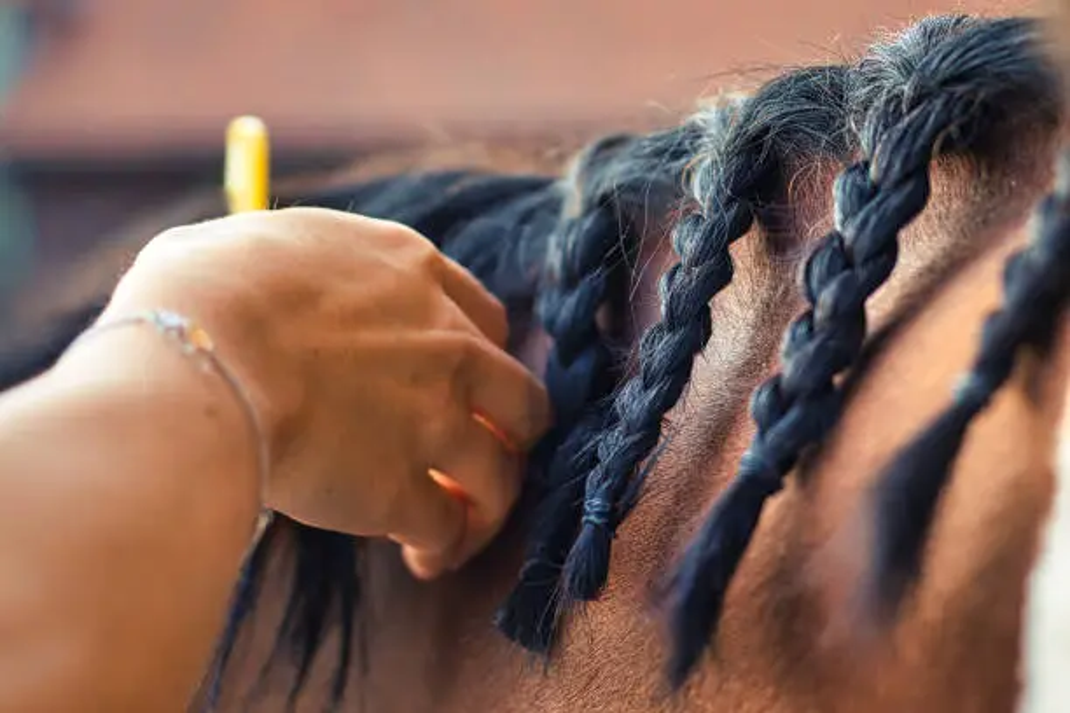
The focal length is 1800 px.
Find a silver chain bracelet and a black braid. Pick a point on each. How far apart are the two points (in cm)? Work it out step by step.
Silver chain bracelet: pixel (212, 362), depth ≈ 45.0 cm
Black braid: pixel (848, 269), depth ≈ 43.0 cm
Difference across the image ≈ 15.8 cm
Depth difference = 45.0 − 43.0 = 2.0 cm
Total distance = √(difference across the image² + depth difference²) = √(15.8² + 2.0²) = 15.9 cm
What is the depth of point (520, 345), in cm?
55.2
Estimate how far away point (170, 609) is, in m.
0.427
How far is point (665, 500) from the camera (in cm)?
46.5
